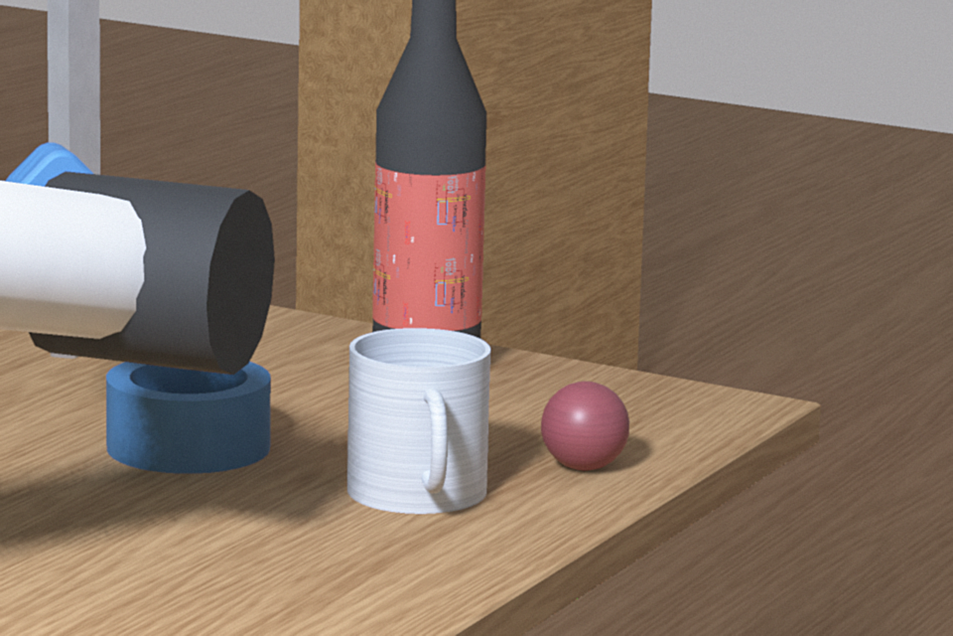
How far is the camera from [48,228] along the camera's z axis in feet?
5.80

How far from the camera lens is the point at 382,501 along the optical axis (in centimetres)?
202.2

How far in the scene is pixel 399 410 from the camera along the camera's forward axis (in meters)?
2.00

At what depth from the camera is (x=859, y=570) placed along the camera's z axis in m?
4.13

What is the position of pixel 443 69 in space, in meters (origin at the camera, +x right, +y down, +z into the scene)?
(-0.022, -0.168, 2.228)

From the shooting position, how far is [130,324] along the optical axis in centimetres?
182.3

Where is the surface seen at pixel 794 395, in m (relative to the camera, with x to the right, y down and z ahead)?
(0.468, 0.113, 4.849)

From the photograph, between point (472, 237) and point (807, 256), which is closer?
point (472, 237)

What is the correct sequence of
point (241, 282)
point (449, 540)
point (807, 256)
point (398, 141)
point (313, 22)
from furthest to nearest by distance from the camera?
1. point (807, 256)
2. point (313, 22)
3. point (398, 141)
4. point (449, 540)
5. point (241, 282)

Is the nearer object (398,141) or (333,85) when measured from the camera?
(398,141)

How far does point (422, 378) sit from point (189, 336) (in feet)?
0.73

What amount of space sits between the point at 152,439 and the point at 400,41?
2088 mm

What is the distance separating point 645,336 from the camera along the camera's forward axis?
16.830ft

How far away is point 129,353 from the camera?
6.046 feet

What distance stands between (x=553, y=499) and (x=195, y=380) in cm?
26.6

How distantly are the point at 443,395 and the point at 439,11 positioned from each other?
13.32 inches

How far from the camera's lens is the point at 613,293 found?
468.9cm
